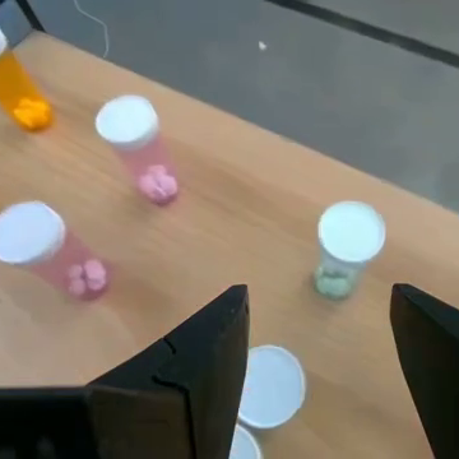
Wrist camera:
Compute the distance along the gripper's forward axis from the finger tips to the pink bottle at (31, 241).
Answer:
4.9 centimetres
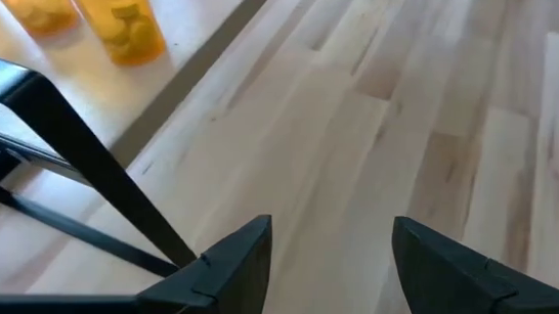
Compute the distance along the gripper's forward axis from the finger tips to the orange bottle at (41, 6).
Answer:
5.5 centimetres
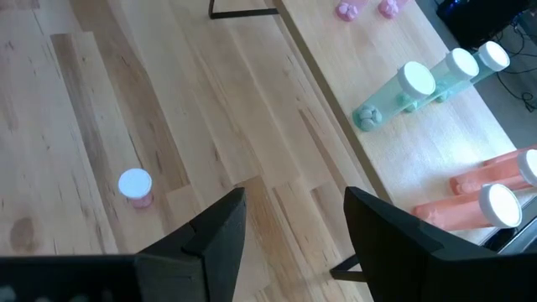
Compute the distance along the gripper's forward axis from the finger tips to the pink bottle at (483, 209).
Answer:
4.2 centimetres
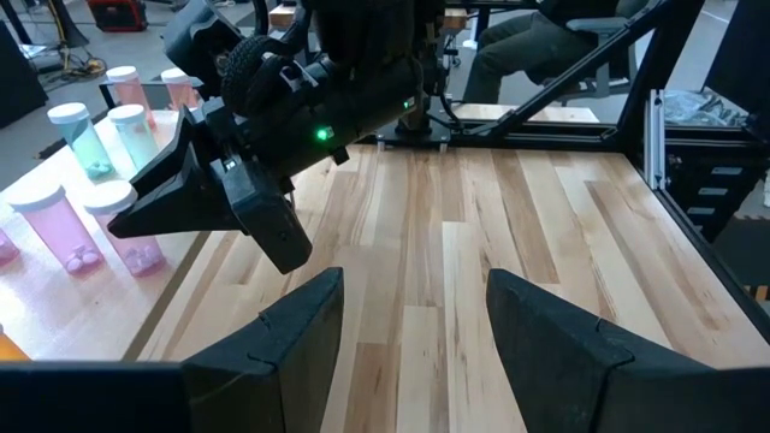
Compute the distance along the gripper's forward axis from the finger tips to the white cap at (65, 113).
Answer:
23.5 centimetres
